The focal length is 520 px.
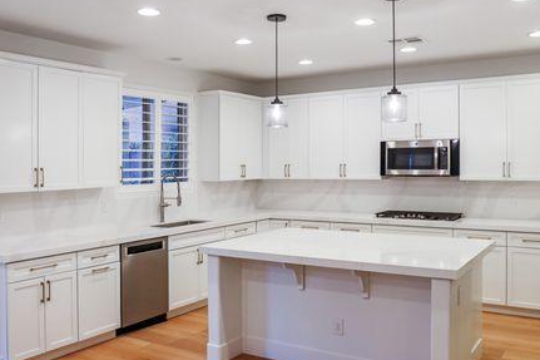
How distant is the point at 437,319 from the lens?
2.97m

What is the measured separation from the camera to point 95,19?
3.91 m

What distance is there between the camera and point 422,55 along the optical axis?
5342mm

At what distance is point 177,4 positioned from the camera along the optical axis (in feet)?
11.8

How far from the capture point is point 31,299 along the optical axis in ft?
12.3

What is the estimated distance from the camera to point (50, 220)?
4.53 metres

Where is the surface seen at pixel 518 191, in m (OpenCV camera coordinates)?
(2.59, 0.12, 5.43)

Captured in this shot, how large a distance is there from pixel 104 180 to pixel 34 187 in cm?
70

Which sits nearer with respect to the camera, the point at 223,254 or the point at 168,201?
the point at 223,254

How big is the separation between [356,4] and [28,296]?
3.09 metres

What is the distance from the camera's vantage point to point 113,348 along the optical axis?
422cm

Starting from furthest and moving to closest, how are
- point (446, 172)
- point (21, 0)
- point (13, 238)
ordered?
1. point (446, 172)
2. point (13, 238)
3. point (21, 0)

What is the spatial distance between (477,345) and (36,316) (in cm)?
321

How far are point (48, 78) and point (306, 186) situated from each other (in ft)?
11.7

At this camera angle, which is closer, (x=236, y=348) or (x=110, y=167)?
(x=236, y=348)

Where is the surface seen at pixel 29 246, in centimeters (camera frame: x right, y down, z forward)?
(-182, 50, 396)

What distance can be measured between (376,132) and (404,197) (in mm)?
841

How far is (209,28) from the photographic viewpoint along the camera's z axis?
421 cm

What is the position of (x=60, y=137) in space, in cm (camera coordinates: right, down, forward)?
(-172, -35, 429)

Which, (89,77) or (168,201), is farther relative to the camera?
(168,201)

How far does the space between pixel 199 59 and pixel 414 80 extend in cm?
244

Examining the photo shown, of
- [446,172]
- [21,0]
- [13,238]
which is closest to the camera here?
[21,0]

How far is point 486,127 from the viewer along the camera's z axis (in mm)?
5292
